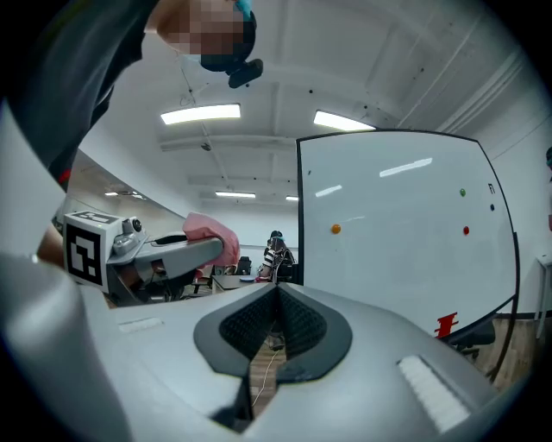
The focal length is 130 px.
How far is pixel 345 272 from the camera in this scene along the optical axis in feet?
1.243

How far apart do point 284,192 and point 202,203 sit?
343.5cm

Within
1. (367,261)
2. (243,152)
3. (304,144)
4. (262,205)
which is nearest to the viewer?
(367,261)

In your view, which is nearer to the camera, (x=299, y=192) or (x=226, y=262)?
(x=226, y=262)

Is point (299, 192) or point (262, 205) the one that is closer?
point (299, 192)

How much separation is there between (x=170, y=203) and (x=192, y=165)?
1.328m

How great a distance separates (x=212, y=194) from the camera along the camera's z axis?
15.814ft

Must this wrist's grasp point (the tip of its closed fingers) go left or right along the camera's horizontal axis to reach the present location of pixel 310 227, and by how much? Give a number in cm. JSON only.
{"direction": "right", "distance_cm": 13.1}

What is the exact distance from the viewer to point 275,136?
2.555m

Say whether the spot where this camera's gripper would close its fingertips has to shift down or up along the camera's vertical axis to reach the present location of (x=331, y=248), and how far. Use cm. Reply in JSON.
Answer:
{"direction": "down", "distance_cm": 4.5}

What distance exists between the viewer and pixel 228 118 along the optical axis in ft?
7.306

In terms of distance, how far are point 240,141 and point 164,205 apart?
2.750 m

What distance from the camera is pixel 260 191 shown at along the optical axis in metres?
4.784

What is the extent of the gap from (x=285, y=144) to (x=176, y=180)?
3424mm

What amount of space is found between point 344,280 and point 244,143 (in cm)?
320.7

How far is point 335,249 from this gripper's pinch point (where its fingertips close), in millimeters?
373

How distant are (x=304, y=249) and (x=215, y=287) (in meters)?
2.097

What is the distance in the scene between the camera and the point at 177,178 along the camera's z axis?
3.407 metres

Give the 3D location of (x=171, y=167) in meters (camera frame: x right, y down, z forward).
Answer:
(-3.061, -1.501, 3.052)

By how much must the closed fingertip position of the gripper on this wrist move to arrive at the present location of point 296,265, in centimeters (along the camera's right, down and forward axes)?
(7.8, 11.0, 33.6)

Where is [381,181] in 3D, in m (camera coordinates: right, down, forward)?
(0.400, -0.142, 0.404)

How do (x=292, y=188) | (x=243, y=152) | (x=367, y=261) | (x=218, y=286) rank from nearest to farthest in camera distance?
(x=367, y=261) < (x=218, y=286) < (x=243, y=152) < (x=292, y=188)

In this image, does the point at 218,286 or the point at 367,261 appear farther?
the point at 218,286

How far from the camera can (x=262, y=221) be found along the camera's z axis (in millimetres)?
5093

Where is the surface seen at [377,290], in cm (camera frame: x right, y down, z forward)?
(32.2, 22.7, 32.2)

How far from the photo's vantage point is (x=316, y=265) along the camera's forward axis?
42.0cm

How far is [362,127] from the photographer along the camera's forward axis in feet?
4.785
